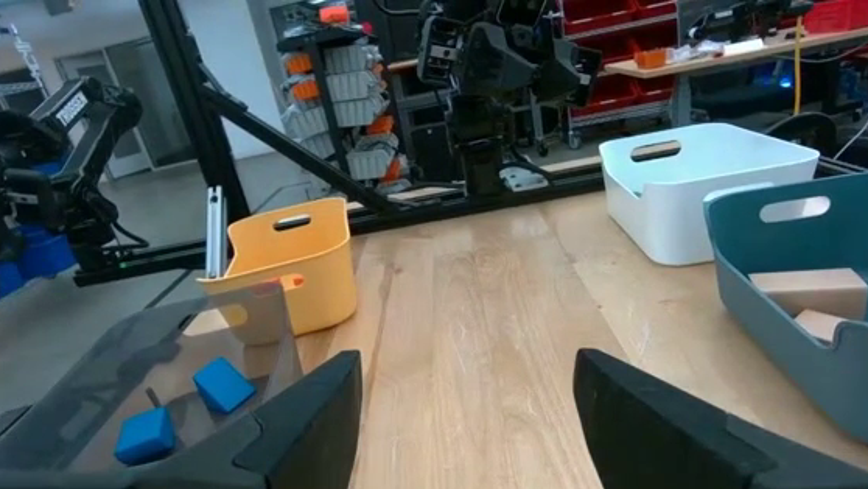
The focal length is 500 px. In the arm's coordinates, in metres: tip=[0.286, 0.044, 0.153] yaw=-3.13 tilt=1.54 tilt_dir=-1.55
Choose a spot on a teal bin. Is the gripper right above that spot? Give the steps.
Teal bin: pixel (853, 372)
Going straight down, the gripper lands: below the picture
Gap right in the picture: about 0.172 m
Gap up in the picture: about 0.103 m
Picture right, in the arm's axes = (cos(yaw), sin(yaw)) = (cos(-3.13), sin(-3.13)) = (-1.000, -0.012)
Picture up, in the arm's axes = (-sin(yaw), cos(yaw)) = (0.012, -1.000)
Move = gap right * picture right + gap up * picture up = 0.172 * (-1.000, -0.012) + 0.103 * (0.012, -1.000) = (-0.171, -0.105) m
Goal = tip + move = (0.286, 0.044) + (-0.171, -0.105) = (0.115, -0.061) m
Length of the move = sqrt((-0.171)^2 + (-0.105)^2) = 0.201 m
Lined up (within 0.02 m)? 0.201 >= 0.02, so no
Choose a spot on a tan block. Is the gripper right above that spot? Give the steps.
Tan block: pixel (828, 290)
Going straight down, the gripper lands: below the picture
Gap right in the picture: about 0.226 m
Gap up in the picture: about 0.190 m
Picture right, in the arm's axes = (cos(yaw), sin(yaw)) = (cos(-3.13), sin(-3.13)) = (-1.000, -0.012)
Picture up, in the arm's axes = (-sin(yaw), cos(yaw)) = (0.012, -1.000)
Move = gap right * picture right + gap up * picture up = 0.226 * (-1.000, -0.012) + 0.190 * (0.012, -1.000) = (-0.224, -0.193) m
Goal = tip + move = (0.286, 0.044) + (-0.224, -0.193) = (0.062, -0.149) m
Length of the move = sqrt((-0.224)^2 + (-0.193)^2) = 0.296 m
Lined up (within 0.02 m)? 0.296 >= 0.02, so no
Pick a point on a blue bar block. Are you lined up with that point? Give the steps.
Blue bar block: pixel (226, 390)
Going straight down, the gripper lands: below the picture
Gap right in the picture: about -0.184 m
Gap up in the picture: about 0.223 m
Picture right, in the arm's axes = (cos(yaw), sin(yaw)) = (cos(-3.13), sin(-3.13)) = (-1.000, -0.012)
Picture up, in the arm's axes = (-sin(yaw), cos(yaw)) = (0.012, -1.000)
Move = gap right * picture right + gap up * picture up = -0.184 * (-1.000, -0.012) + 0.223 * (0.012, -1.000) = (0.187, -0.221) m
Goal = tip + move = (0.286, 0.044) + (0.187, -0.221) = (0.473, -0.177) m
Length of the move = sqrt(0.187^2 + (-0.221)^2) = 0.289 m
Lined up (within 0.02 m)? 0.289 >= 0.02, so no
